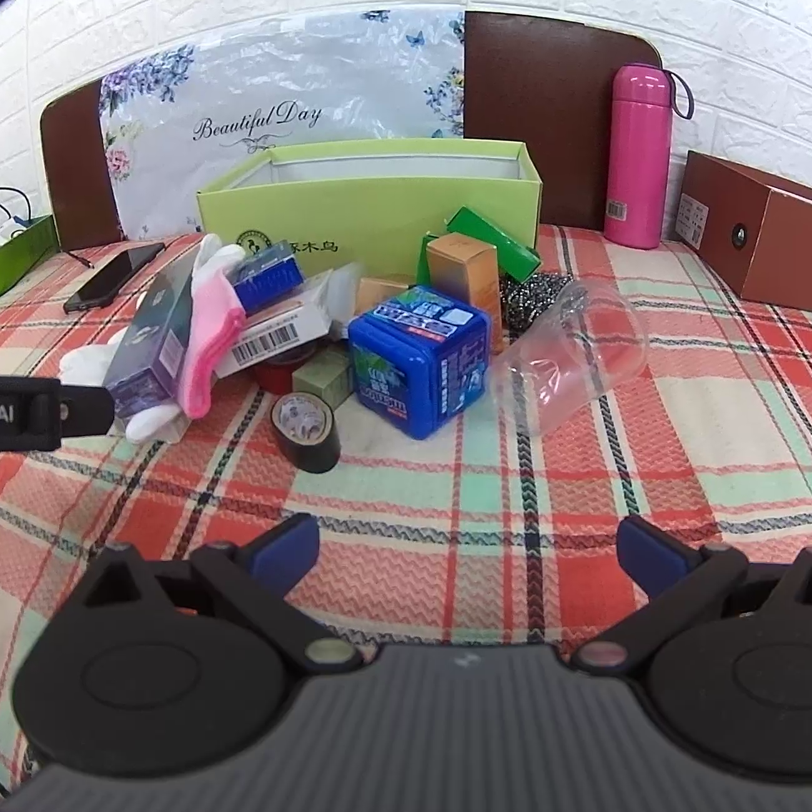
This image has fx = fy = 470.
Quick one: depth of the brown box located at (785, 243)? Maybe 32 centimetres.
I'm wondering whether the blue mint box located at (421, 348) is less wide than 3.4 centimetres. no
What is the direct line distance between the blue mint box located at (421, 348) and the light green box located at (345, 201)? Looks like 18 centimetres.
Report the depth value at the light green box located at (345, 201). About 31 centimetres from the camera.
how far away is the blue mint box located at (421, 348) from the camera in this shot Looks like 21 centimetres.
